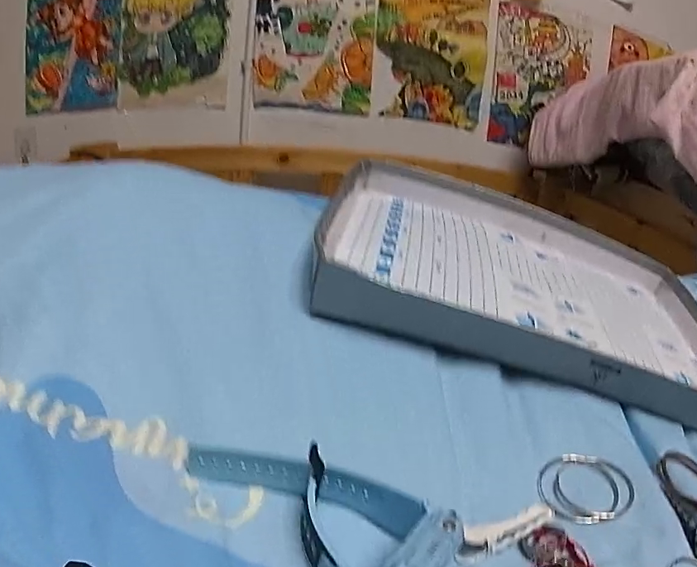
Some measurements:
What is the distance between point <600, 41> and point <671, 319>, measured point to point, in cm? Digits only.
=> 99.2
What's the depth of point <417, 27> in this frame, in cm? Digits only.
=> 107.5
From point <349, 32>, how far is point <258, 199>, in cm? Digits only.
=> 84.7
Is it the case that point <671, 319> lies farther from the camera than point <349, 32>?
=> no
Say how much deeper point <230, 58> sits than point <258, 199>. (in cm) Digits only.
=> 66.1
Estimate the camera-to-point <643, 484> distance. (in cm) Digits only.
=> 22.9
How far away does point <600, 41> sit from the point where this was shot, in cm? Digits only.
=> 109.8
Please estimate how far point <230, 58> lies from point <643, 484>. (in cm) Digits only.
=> 111.9
